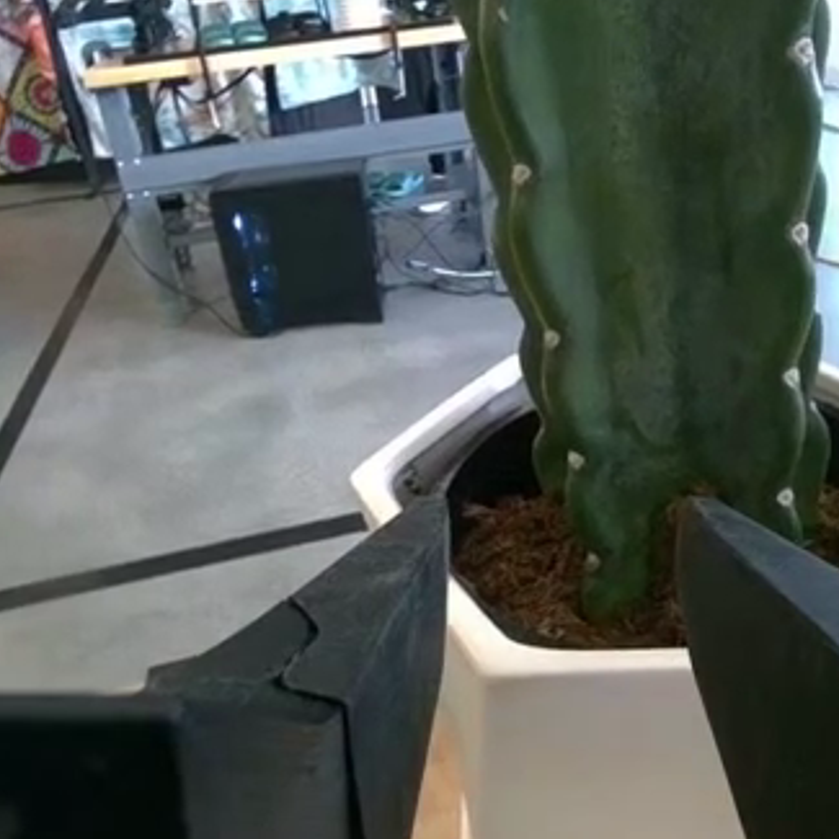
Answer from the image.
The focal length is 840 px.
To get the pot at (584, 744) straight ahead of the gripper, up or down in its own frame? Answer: Down.
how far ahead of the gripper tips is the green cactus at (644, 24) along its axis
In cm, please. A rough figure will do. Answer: 5 cm.
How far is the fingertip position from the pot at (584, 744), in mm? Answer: 49 mm.
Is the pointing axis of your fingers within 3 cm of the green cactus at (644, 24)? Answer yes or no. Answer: No.
